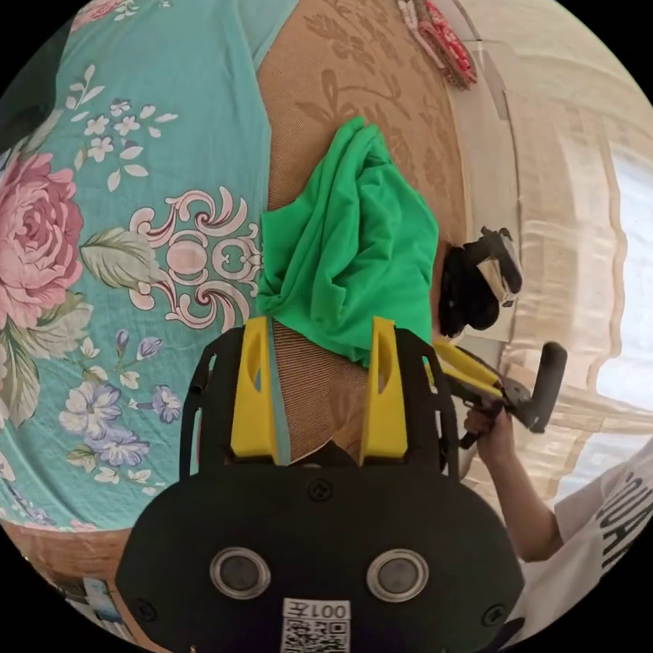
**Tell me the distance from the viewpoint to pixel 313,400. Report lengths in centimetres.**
26.1 centimetres.

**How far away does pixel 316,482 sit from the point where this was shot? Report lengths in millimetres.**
50 millimetres.

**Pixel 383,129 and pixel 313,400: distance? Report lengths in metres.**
0.497 metres.

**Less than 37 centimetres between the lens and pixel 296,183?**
Yes.

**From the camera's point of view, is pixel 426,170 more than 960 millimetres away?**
No.

